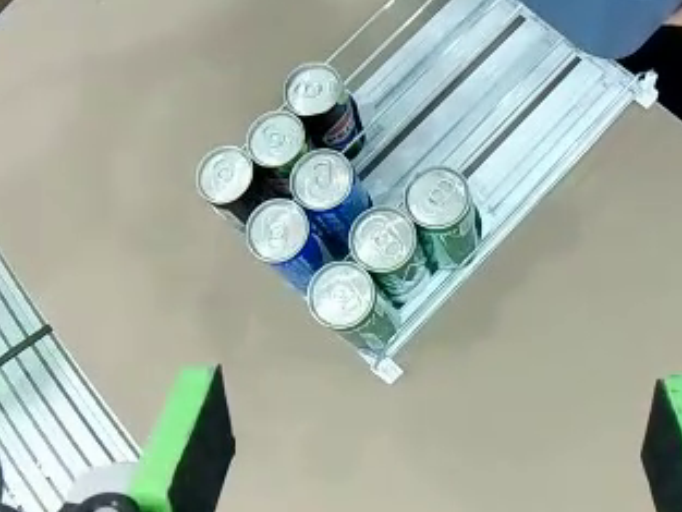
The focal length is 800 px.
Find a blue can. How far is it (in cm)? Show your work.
Location: (284, 240)
Edges: (269, 264), (307, 216)
Apparent size = sqrt((307 - 269)**2 + (264 - 216)**2) = 61 px
Physical size ~ 4.7 cm
Distance from the camera = focal length * physical size / apparent size = 800 * 4.7 / 61 = 61.6 cm
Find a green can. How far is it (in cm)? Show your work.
Location: (443, 212)
Edges: (419, 228), (473, 205)
Apparent size = sqrt((473 - 419)**2 + (228 - 205)**2) = 59 px
Physical size ~ 4.4 cm
Distance from the camera = focal length * physical size / apparent size = 800 * 4.4 / 59 = 59.7 cm
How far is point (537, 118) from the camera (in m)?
0.763
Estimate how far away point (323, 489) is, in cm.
66.8
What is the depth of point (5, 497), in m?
0.821
